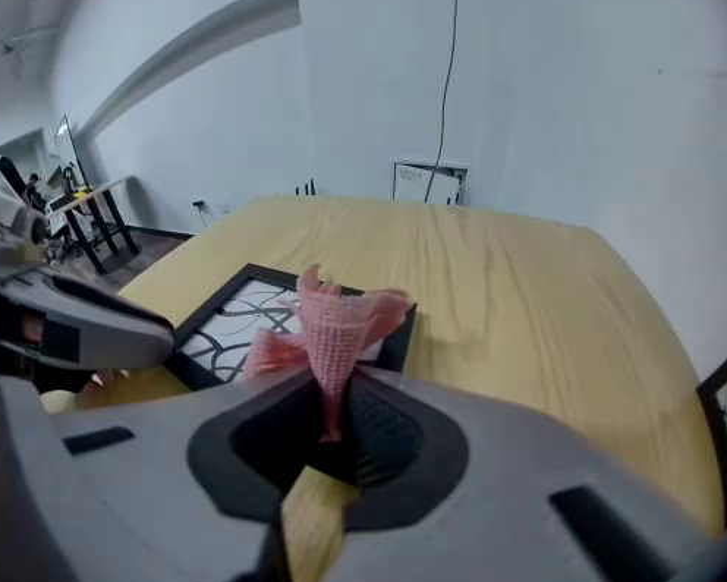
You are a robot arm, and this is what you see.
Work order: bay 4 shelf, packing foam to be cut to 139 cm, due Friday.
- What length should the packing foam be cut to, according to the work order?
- The packing foam should be cut to 139 cm.
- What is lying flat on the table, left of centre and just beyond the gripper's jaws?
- A black-framed picture with curvy lines
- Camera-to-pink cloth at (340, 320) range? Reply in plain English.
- I'd estimate 0.087 m.
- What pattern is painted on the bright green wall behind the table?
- The wall isn't green; it is a plain white or pale wall with no painted pattern.
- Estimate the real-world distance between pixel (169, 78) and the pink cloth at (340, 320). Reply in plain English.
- Around 1.865 m, point to point.
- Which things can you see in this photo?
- I can see a grey and black gripper, a pink cloth, a wooden table, a black frame with a curvy line design, a hanging cable, a pale wall and a desk in the background.
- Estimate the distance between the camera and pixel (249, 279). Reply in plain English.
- Maybe 0.174 m.
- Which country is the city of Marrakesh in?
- Marrakesh is in Morocco.
